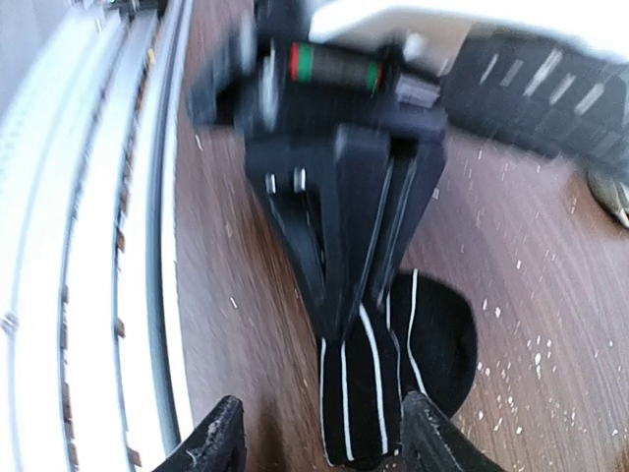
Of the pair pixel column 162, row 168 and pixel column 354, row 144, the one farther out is pixel column 162, row 168.
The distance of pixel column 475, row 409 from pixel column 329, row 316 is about 94 millimetres.
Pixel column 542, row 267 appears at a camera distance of 190 millimetres.
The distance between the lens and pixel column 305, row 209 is 130 millimetres.
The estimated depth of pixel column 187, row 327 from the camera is 132 millimetres.
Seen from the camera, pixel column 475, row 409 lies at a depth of 136 millimetres.
